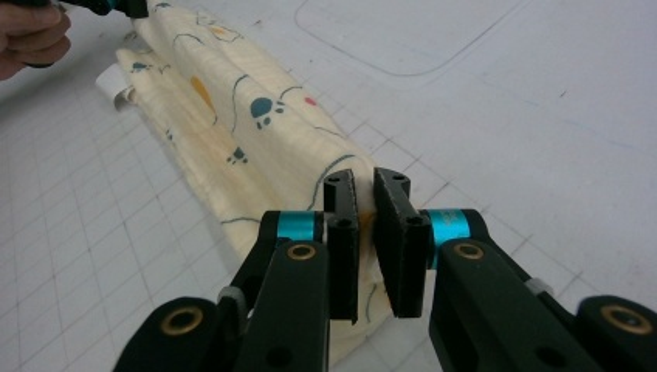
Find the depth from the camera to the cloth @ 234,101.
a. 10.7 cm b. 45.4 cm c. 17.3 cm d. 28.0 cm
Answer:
c
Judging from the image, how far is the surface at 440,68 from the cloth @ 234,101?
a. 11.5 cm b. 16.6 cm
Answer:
a
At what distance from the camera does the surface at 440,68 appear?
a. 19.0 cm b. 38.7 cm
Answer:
a
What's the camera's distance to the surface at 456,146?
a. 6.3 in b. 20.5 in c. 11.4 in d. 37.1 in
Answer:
a
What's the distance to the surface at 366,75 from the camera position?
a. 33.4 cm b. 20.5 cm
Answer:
b
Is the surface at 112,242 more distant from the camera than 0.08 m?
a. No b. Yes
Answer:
b
